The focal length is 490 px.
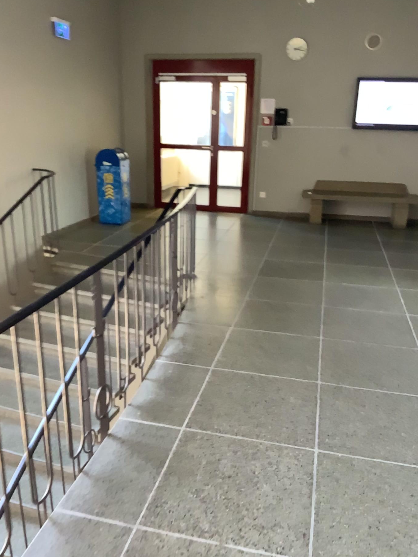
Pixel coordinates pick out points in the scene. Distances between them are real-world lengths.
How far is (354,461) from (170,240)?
2271mm

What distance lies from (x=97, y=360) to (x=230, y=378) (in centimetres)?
88

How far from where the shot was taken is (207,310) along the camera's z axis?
4.21 m

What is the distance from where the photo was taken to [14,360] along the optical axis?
107 inches

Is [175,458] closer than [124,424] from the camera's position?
Yes

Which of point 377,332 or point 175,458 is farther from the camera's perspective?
point 377,332

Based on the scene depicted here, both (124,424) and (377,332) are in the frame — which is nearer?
(124,424)

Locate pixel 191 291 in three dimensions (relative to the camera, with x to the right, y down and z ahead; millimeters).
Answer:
(-168, 123, 4665)

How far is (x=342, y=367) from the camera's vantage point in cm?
326

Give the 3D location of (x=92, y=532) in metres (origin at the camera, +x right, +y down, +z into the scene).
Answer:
(-0.46, 1.01, 1.96)

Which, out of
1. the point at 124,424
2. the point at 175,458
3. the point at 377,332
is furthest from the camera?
the point at 377,332

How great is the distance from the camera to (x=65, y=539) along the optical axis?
192 cm

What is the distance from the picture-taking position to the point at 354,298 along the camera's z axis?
14.8 feet

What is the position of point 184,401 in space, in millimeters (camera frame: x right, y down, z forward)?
(-142, 712, 2853)

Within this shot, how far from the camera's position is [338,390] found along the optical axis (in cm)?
299

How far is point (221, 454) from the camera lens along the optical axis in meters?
2.41

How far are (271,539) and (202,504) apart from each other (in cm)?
32

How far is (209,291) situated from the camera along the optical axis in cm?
466

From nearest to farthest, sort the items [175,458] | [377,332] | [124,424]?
[175,458] → [124,424] → [377,332]

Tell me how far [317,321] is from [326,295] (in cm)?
64

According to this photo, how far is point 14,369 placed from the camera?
9.20ft

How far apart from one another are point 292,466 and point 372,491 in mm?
365

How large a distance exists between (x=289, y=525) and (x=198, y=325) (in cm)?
202
